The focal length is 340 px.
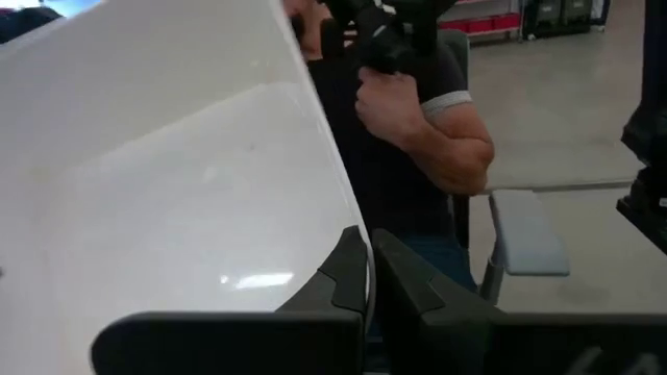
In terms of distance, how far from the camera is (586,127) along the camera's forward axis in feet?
6.612

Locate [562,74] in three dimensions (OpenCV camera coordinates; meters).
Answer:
(1.749, -0.900, 2.584)

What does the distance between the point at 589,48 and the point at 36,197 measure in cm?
369.5

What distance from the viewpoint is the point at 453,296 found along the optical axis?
6.4 cm

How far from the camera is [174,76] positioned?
0.646 feet

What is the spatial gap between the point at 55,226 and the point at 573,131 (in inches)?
96.18

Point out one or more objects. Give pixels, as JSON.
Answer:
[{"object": "person", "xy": [418, 115]}]

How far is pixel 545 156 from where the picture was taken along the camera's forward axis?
6.156 ft

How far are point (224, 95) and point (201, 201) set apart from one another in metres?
0.067

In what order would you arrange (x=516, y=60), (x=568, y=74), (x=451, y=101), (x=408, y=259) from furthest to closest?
(x=516, y=60) > (x=568, y=74) > (x=451, y=101) > (x=408, y=259)

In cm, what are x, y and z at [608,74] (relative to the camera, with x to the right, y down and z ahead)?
(199.9, -85.5, 245.3)

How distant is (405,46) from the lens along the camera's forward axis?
0.414m

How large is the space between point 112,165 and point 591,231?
1.734 meters

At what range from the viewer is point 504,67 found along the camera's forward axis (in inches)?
112.40

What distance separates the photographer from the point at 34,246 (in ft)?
0.633

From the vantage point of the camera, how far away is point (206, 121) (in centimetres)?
20.1

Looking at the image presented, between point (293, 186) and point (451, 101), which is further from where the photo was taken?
point (451, 101)

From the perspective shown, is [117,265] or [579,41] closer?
[117,265]
